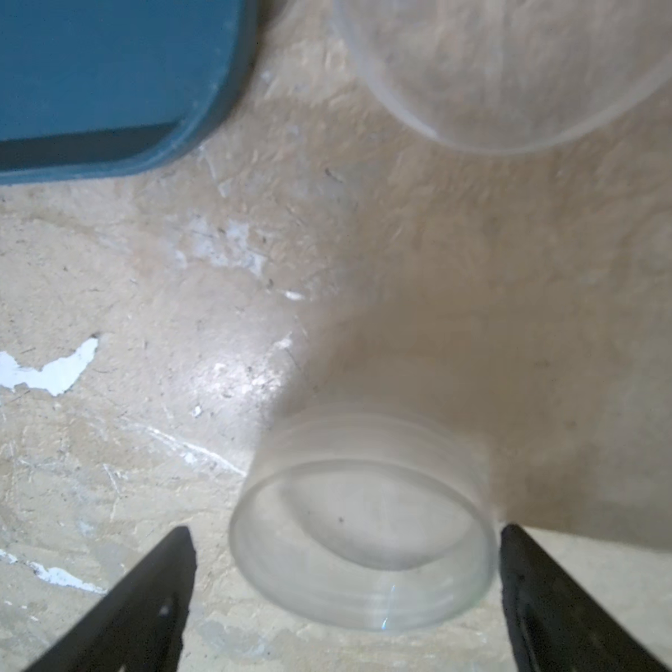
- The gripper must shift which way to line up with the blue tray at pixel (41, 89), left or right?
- left
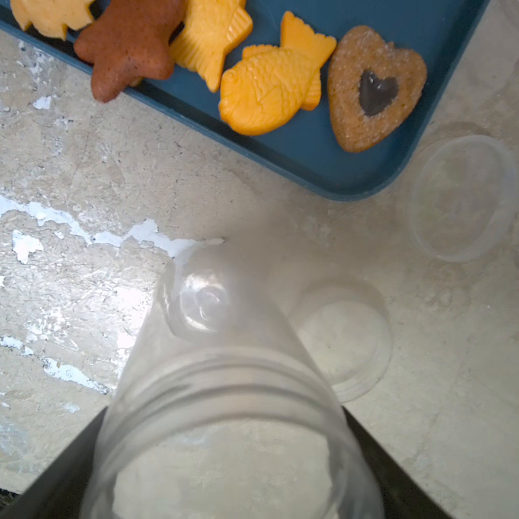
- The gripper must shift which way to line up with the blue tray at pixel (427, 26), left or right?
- right
